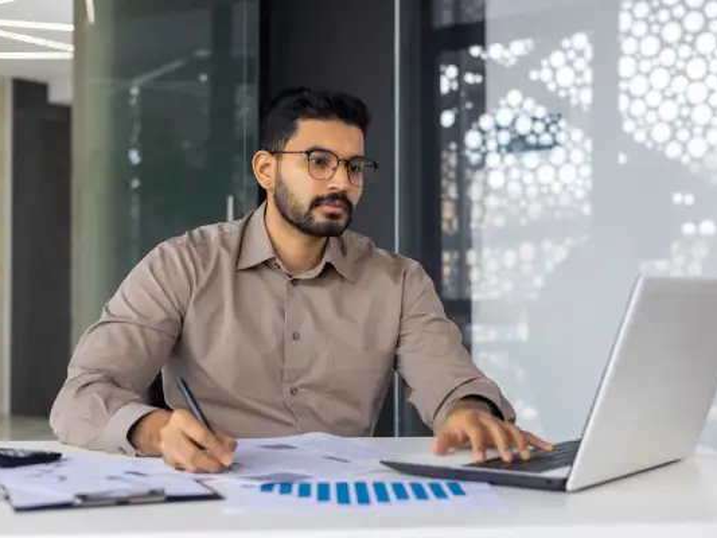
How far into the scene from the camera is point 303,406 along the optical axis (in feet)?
7.65

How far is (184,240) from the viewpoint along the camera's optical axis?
236 cm

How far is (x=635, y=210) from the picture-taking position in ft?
13.0

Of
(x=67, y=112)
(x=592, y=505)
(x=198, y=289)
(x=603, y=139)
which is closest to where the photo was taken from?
(x=592, y=505)

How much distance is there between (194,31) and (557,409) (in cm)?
221

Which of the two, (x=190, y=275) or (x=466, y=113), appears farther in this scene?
(x=466, y=113)

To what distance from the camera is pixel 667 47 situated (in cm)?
396

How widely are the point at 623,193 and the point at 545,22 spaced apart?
739mm

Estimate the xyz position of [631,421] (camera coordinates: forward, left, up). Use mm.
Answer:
(1384, -332, -186)

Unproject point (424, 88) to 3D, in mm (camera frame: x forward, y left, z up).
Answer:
(4587, -266, 730)

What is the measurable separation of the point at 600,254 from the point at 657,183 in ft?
1.07

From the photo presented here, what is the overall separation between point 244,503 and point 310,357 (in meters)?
1.08

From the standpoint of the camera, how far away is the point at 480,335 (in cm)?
442

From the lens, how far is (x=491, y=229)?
439 centimetres

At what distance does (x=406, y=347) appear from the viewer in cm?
237

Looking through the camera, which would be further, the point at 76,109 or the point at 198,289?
the point at 76,109

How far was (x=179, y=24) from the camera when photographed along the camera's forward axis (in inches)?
190

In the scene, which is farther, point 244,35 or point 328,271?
point 244,35

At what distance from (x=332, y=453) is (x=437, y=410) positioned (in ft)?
1.82

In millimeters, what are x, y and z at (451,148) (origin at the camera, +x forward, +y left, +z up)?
(4502, -368, 477)

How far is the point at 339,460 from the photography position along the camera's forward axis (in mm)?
1625

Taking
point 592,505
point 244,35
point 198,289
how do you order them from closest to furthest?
point 592,505 < point 198,289 < point 244,35

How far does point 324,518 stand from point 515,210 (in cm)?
324
